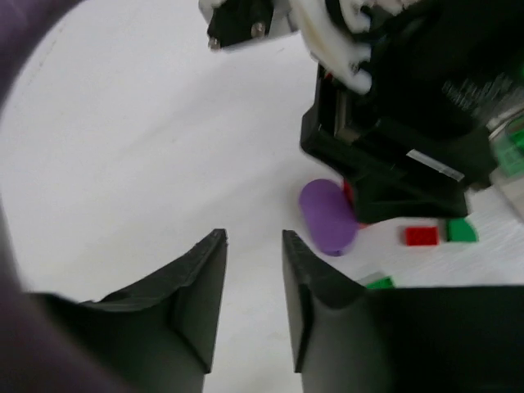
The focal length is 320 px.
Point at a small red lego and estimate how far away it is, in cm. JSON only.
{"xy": [417, 235], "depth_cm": 26.8}
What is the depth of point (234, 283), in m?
0.311
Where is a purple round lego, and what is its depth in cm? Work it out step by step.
Position in the image: (332, 223)
Edges: (312, 182), (344, 251)
Apparent size = sqrt((344 - 312)**2 + (251 - 182)**2) = 76 px
Actual size ~ 6.4 cm
Distance = focal length * actual size / apparent size = 320 * 6.4 / 76 = 26.9 cm
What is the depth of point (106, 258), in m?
0.355
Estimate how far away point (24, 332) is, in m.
0.033
